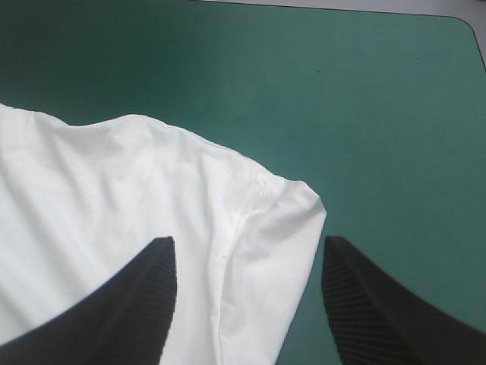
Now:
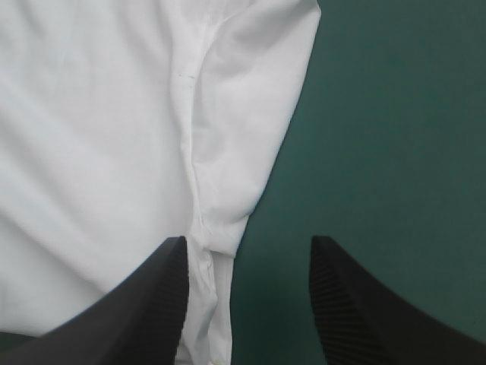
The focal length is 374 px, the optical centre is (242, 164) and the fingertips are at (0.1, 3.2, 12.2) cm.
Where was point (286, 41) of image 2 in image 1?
[299, 234]
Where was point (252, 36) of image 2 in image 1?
[273, 230]
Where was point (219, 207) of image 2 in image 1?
out of view
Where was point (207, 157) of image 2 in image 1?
[231, 330]
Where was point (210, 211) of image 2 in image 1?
out of view
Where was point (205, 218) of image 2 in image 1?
out of view
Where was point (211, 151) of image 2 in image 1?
[234, 325]
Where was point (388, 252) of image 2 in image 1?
out of view
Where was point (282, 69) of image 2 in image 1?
[294, 257]
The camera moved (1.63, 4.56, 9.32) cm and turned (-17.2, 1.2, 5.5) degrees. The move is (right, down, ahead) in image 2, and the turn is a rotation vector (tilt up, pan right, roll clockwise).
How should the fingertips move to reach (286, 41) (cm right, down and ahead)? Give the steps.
Match in image 1: (299, 234)
Lens distortion: small
Corrected for the turn = (299, 234) rotated by (17.2, -1.2, -5.5) degrees = (292, 116)
Shift in y = 116 - 41 = 75 px
Pixels from centre = 116 - 164 = -48 px
Depth = (focal length * move down - pixels from centre * move ahead) / shift = (374 * 4.56 - (-48) * 9.32) / 75 = (1705.44 - (-447.36)) / 75 = 2152.8 / 75 = 28.7 cm
Right of the camera = (x - centre x) * depth / focal length = (286 - 242) * 28.7 / 374 = 3.4 cm
Down from the camera = (y - centre y) * depth / focal length = (41 - 164) * 28.7 / 374 = -9.4 cm
Offset = (right, down, depth) - fingertips = (3.4, -9.4, 28.7) - (0.1, 3.2, 12.2) = (3.3, -12.6, 16.5) cm
Is that point where the fingertips would close? no
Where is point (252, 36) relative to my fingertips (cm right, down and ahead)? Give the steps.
Match in image 1: (273, 230)
Lens distortion: small
Corrected for the turn = (273, 230) rotated by (17.2, -1.2, -5.5) degrees = (266, 114)
Shift in y = 114 - 36 = 78 px
Pixels from centre = 114 - 164 = -50 px
Depth = (focal length * move down - pixels from centre * move ahead) / shift = (374 * 4.56 - (-50) * 9.32) / 78 = (1705.44 - (-466)) / 78 = 2171.44 / 78 = 27.8 cm
Right of the camera = (x - centre x) * depth / focal length = (252 - 242) * 27.8 / 374 = 0.7 cm
Down from the camera = (y - centre y) * depth / focal length = (36 - 164) * 27.8 / 374 = -9.5 cm
Offset = (right, down, depth) - fingertips = (0.7, -9.5, 27.8) - (0.1, 3.2, 12.2) = (0.6, -12.7, 15.6) cm
Is that point where the fingertips would close? no
